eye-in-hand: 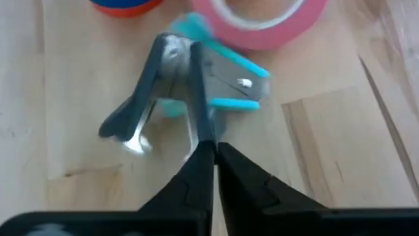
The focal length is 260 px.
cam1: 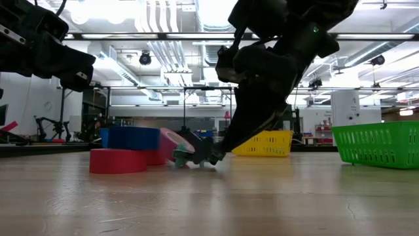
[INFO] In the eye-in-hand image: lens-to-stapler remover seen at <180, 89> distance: 12.5 centimetres
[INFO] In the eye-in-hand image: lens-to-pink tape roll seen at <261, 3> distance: 15.1 centimetres
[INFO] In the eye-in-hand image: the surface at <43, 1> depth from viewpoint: 17.1 centimetres
